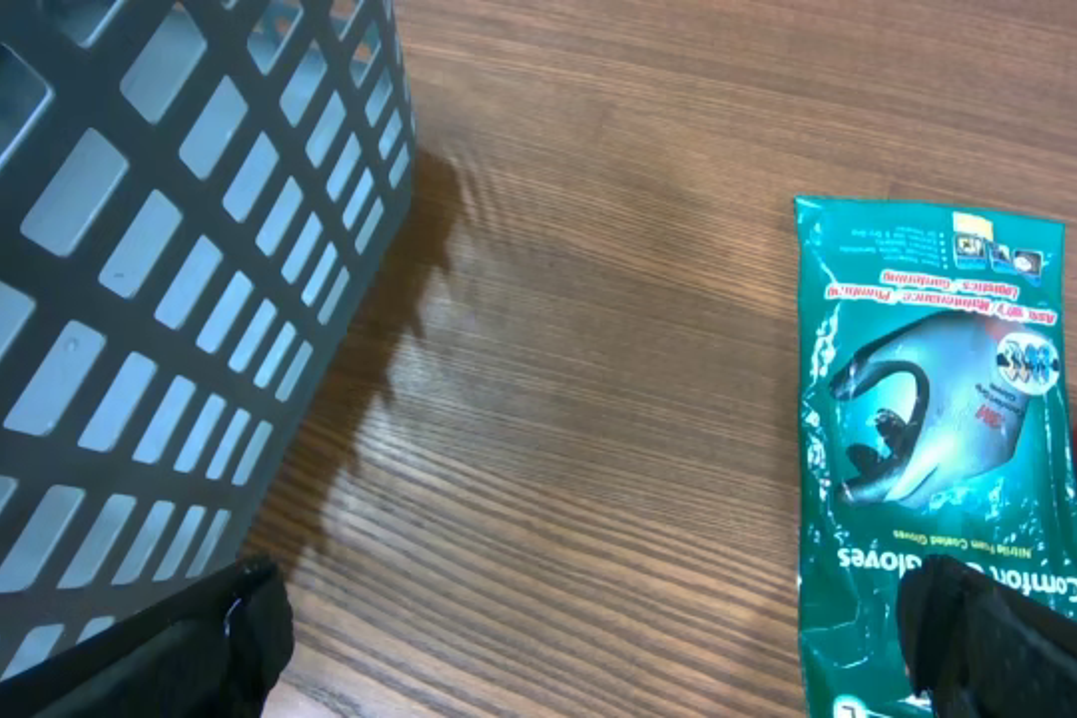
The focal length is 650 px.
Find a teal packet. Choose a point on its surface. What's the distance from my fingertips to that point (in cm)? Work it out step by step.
Where the fingertips would meet: at (597, 590), depth ≈ 9.5 cm
Teal packet: at (936, 437), depth ≈ 29.7 cm
Ahead = object depth - fingertip depth = 29.7 - 9.5 = 20.2 cm
Right of the fingertips ≈ 15.4 cm
Down from the fingertips ≈ 0.1 cm
Total distance = sqrt(ahead^2 + right^2 + down^2) = sqrt(20.2^2 + 15.4^2 + 0.1^2) = 25.4 cm
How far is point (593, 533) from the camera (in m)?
0.298
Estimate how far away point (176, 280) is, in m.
0.174
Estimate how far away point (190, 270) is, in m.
0.178
